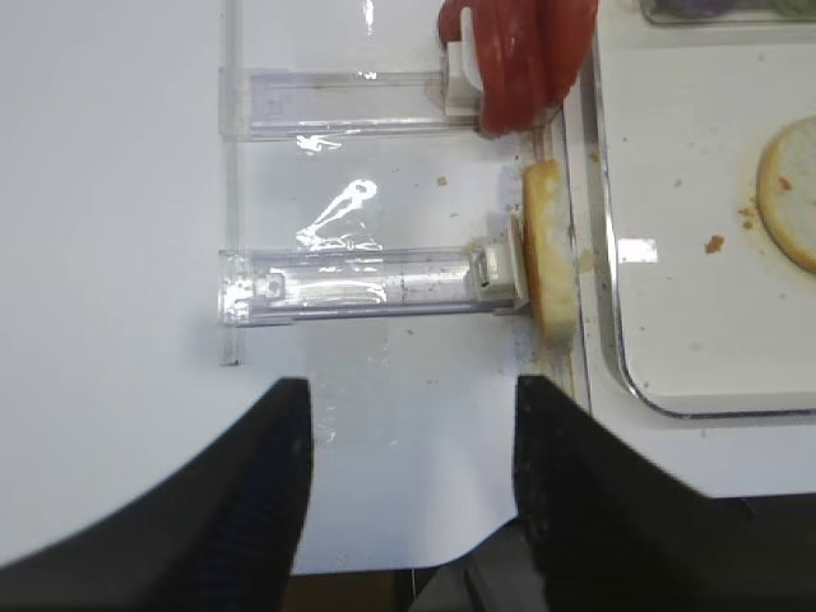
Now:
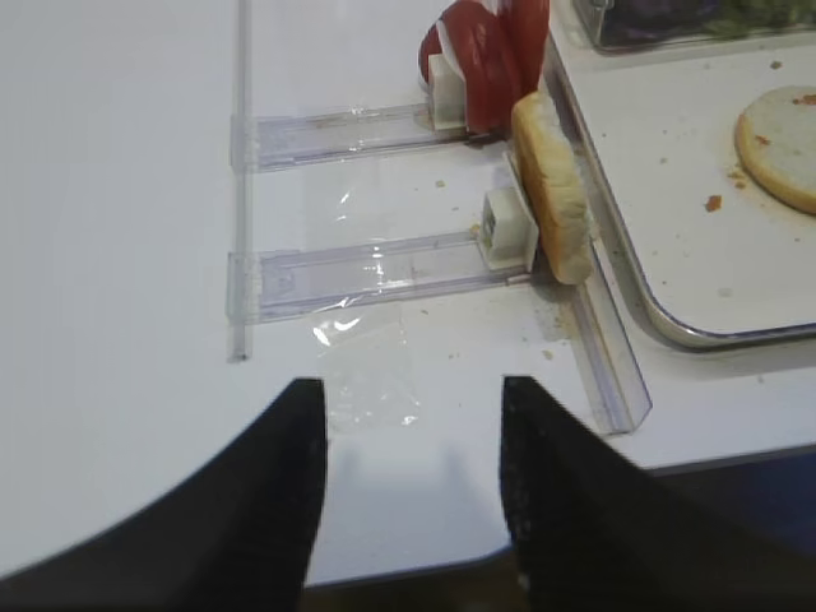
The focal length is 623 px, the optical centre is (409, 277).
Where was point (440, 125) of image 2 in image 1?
[451, 110]
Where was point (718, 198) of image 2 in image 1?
[721, 239]
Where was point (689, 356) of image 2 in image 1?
[646, 407]
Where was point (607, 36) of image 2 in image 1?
[660, 9]
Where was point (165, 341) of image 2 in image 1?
[159, 336]
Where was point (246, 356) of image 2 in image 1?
[238, 362]
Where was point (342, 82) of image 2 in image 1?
[348, 23]
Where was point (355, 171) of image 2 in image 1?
[354, 153]
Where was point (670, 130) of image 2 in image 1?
[695, 143]
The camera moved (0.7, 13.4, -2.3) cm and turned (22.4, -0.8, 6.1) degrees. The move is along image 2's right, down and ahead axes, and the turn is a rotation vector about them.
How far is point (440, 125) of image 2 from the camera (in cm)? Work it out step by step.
In image 1: (451, 110)
Lens distortion: small
Without the rotation = (451, 110) rotated by (-22.4, 0.8, -6.1) degrees = (454, 353)
Disparity in y = 353 − 125 = 228 px
Pixels from centre = 353 − 277 = 76 px
Depth = (focal length × move down − pixels from centre × move ahead) / disparity = (623 × 13.4 − 76 × (-2.3)) / 228 = (8348.2 − (-174.8)) / 228 = 8523 / 228 = 37.4 cm
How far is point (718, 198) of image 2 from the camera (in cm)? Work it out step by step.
In image 1: (721, 239)
Lens distortion: small
Without the rotation = (721, 239) rotated by (-22.4, 0.8, -6.1) degrees = (753, 454)
Disparity in y = 454 − 198 = 256 px
Pixels from centre = 454 − 277 = 177 px
Depth = (focal length × move down − pixels from centre × move ahead) / disparity = (623 × 13.4 − 177 × (-2.3)) / 256 = (8348.2 − (-407.1)) / 256 = 8755.3 / 256 = 34.2 cm
